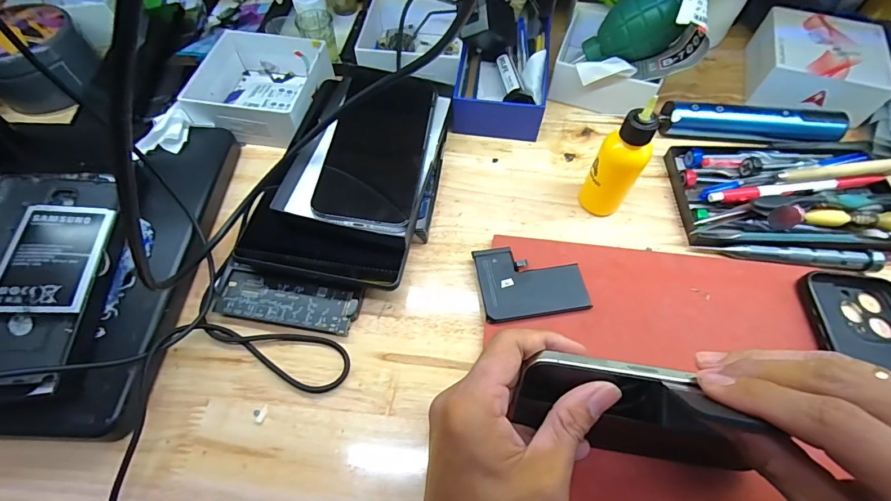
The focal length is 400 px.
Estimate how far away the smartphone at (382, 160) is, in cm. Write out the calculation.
Edge pixels: (407, 78), (376, 222)
Real size across the view ~ 12.0 cm
Apparent size = sqrt((407 - 376)**2 + (222 - 78)**2) = 147 px
Depth = focal length * real size / apparent size = 400 * 12.0 / 147 = 32.7 cm
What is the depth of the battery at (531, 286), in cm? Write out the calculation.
Edge pixels: (478, 284), (584, 284)
Real size across the view ~ 7.9 cm
Apparent size = 584 - 478 = 106 px
Depth = focal length * real size / apparent size = 400 * 7.9 / 106 = 29.8 cm
